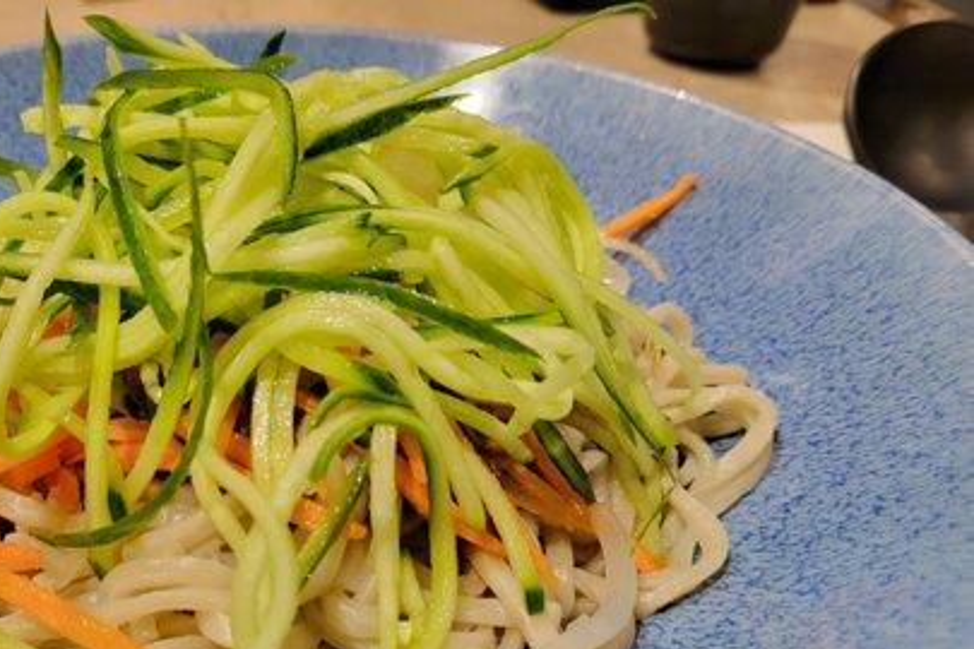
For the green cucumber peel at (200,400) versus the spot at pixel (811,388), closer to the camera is the green cucumber peel at (200,400).
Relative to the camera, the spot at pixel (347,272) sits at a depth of 32 cm.
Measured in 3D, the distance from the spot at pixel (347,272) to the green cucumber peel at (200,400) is 4 cm.
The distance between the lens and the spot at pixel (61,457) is 33 cm.
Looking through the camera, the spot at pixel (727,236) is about 41 cm away.
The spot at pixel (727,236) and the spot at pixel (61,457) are 17 cm apart.
